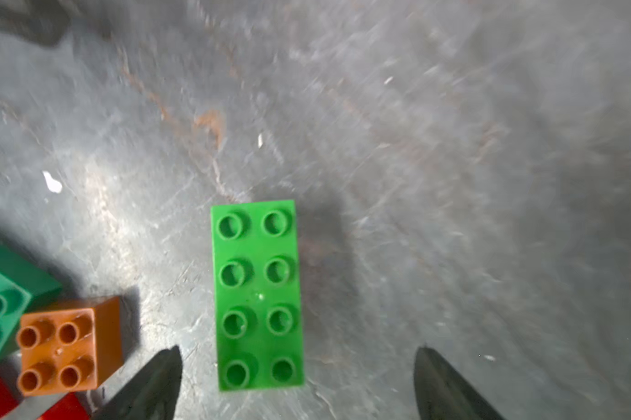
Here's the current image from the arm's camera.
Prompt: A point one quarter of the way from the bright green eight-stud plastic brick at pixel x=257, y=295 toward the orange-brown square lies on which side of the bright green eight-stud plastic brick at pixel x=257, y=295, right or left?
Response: left

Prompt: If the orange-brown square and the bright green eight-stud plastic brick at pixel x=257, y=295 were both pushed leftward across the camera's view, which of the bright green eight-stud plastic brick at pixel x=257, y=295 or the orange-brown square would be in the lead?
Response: the orange-brown square

